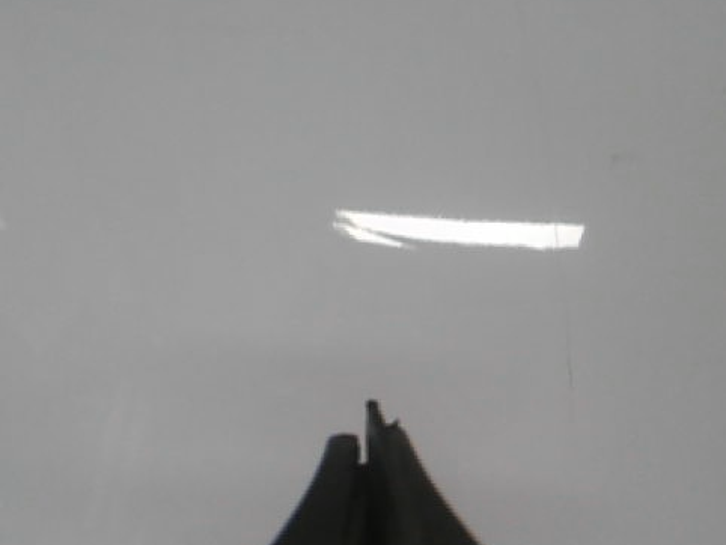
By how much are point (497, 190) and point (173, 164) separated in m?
0.15

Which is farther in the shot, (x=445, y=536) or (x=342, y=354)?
(x=342, y=354)

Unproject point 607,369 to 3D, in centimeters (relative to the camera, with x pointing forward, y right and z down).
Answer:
(34.0, 11.2, 4.4)

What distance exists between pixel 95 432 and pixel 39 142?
0.461ft

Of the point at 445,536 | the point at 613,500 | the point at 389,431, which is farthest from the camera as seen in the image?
the point at 613,500

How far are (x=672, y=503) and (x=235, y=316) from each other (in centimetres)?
21.7

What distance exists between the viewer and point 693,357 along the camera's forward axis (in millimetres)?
338

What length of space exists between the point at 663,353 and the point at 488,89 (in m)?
0.14

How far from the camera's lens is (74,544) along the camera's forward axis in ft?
1.15

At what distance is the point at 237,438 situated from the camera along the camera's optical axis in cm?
34.7

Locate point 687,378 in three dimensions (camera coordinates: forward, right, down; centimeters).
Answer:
(33.8, 14.7, 4.8)

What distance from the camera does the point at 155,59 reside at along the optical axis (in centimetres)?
35.3

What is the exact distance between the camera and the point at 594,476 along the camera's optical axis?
0.34 m

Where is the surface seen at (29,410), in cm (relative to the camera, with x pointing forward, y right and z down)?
(35.3, -15.9, 6.6)

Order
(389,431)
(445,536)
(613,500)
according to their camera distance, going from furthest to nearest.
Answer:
(613,500), (389,431), (445,536)

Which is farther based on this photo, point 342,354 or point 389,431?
point 342,354

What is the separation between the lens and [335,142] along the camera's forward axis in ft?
1.14

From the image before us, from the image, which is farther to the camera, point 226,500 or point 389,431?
point 226,500

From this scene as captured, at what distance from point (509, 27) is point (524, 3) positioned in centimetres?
1.2

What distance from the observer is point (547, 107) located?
341mm

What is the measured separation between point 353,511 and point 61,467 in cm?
30.6

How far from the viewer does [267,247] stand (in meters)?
0.35

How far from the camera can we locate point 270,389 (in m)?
0.35
